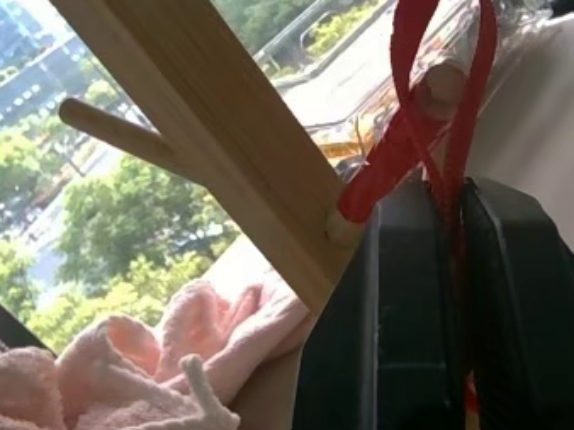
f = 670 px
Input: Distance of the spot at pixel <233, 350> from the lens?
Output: Depth: 16.1 inches.
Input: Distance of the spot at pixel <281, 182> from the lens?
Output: Depth: 5.7 inches.
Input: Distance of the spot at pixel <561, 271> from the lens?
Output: Depth: 2.7 inches.
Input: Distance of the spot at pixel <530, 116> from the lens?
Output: Depth: 18.6 inches.
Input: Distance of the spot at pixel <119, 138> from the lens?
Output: Depth: 6.5 inches.
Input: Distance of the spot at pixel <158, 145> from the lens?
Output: Depth: 6.1 inches.
